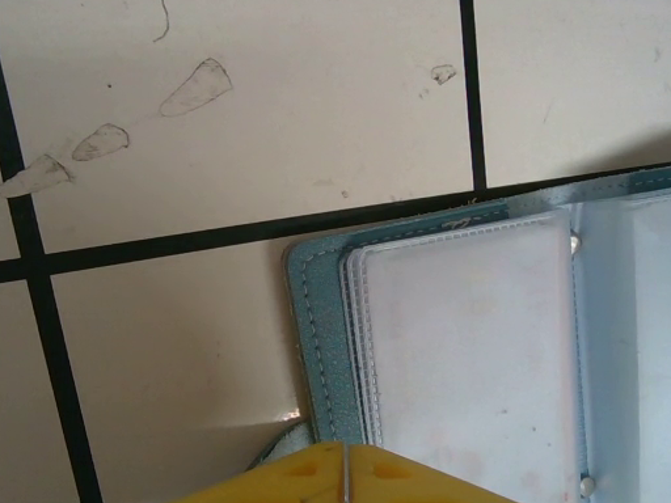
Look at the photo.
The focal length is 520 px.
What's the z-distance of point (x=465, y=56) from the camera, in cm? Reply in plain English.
Relative to the camera, point (x=465, y=56) sits at a depth of 12.6 centimetres.
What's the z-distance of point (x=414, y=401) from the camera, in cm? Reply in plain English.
Relative to the camera, point (x=414, y=401) sits at a depth of 11.9 centimetres.
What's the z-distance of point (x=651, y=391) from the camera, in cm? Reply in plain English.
Relative to the camera, point (x=651, y=391) sits at a depth of 13.4 centimetres.
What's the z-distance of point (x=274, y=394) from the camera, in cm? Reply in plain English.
Relative to the camera, point (x=274, y=394) sits at a depth of 11.5 centimetres.
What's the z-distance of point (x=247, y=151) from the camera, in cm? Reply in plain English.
Relative to the camera, point (x=247, y=151) sits at a depth of 10.8 centimetres.
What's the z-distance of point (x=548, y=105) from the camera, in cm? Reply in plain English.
Relative to the camera, point (x=548, y=105) sits at a depth of 13.6 centimetres.
